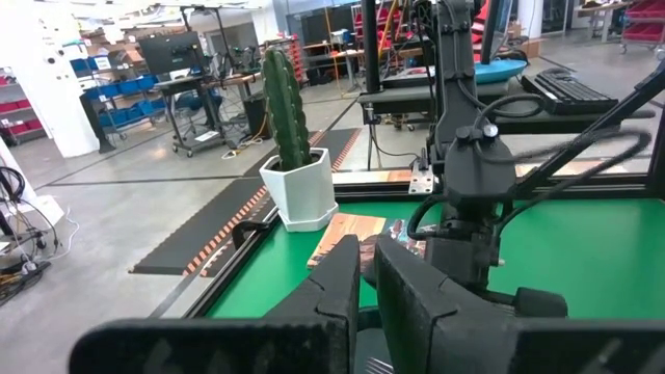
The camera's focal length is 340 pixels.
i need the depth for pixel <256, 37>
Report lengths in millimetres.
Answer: It's roughly 5241 millimetres from the lens.
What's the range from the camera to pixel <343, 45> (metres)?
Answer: Looks like 5.43 metres.
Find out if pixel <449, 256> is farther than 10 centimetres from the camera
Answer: Yep
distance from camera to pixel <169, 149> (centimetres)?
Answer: 491 centimetres, roughly.
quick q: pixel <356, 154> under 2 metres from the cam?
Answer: Nope
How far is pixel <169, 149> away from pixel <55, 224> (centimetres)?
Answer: Looks like 203 centimetres.
